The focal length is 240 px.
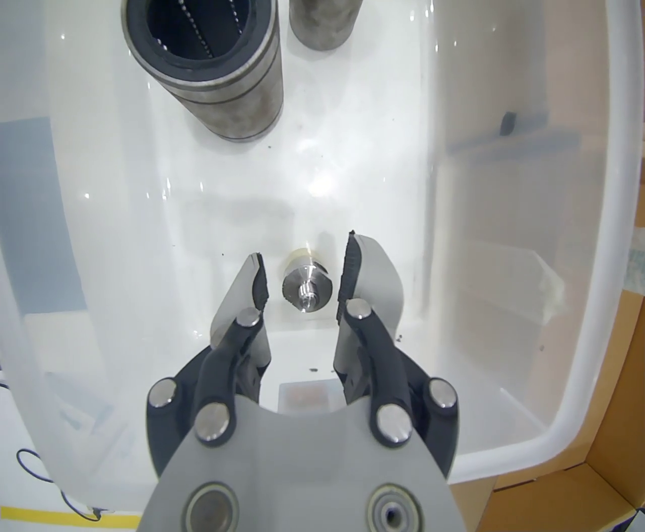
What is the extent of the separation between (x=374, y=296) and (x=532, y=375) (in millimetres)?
78

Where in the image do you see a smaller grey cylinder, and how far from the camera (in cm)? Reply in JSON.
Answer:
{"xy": [325, 22], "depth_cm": 11.1}

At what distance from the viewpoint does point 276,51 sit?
3.30 inches

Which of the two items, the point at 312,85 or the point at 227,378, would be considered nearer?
the point at 227,378

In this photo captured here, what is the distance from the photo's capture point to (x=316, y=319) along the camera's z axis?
0.562 ft

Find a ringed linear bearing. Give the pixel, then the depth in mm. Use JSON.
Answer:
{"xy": [216, 75], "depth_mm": 74}

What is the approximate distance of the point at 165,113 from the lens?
0.440ft

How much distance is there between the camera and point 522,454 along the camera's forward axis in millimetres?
88

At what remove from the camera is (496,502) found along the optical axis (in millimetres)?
225

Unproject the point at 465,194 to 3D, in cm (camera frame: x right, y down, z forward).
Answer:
(8.5, -3.5, 13.1)

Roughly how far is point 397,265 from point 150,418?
0.151m

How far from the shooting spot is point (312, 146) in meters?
0.146

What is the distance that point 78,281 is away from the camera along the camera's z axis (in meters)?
0.150

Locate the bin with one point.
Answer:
(579, 252)

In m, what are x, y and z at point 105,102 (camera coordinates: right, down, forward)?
(-0.118, -0.088, 0.128)

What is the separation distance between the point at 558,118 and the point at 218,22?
0.447ft

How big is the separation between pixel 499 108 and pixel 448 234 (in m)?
0.072

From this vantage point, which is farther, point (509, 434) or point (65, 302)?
point (65, 302)

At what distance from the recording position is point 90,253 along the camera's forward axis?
0.146m

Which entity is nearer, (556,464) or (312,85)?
(312,85)
